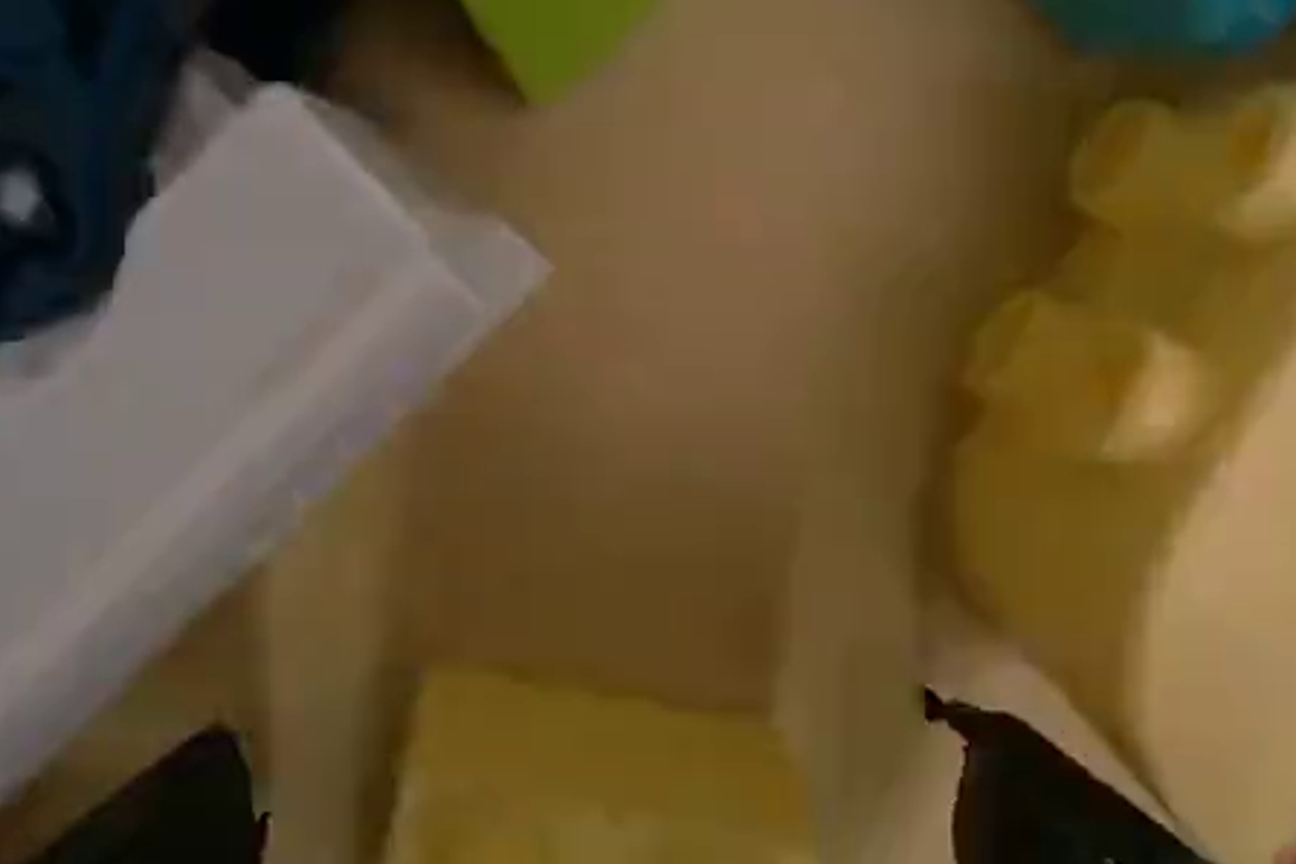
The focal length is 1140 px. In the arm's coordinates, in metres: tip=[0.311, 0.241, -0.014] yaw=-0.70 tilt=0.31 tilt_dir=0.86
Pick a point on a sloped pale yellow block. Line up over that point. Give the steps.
Sloped pale yellow block: pixel (1230, 474)
Spot straight below the gripper: (607, 781)
Gap right in the image ~ 0.037 m
Gap up in the image ~ 0.032 m
Image right, in the arm's axes = (cos(yaw), sin(yaw)) = (cos(-0.70), sin(-0.70)) = (0.765, -0.644)
Image up, in the arm's axes = (-sin(yaw), cos(yaw)) = (0.644, 0.765)
Move = gap right * image right + gap up * image up = 0.037 * (0.765, -0.644) + 0.032 * (0.644, 0.765) = (0.049, 0.001) m
Target = tip + move = (0.311, 0.241) + (0.049, 0.001) = (0.360, 0.242) m
Length of the move = sqrt(0.049**2 + 0.001**2) = 0.049 m
Lined up to begin with (within 0.02 m)? 0.049 >= 0.02, so no
